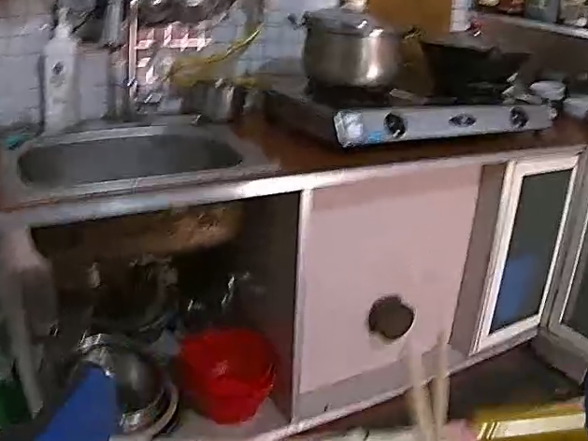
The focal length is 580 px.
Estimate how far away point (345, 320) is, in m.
1.346
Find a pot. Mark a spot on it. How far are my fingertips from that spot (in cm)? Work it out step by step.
Where the fingertips would meet: at (345, 357), depth ≈ 13.1 cm
Pot: at (349, 48), depth ≈ 126.9 cm
Ahead = object depth − fingertip depth = 126.9 − 13.1 = 113.8 cm
Right of the fingertips ≈ 0.7 cm
Down from the fingertips ≈ -39.1 cm
Total distance = √(ahead² + right² + down²) = √(113.8² + 0.7² + (-39.1)²) = 120.3 cm
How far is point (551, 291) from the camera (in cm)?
172.4
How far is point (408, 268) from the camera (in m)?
1.416
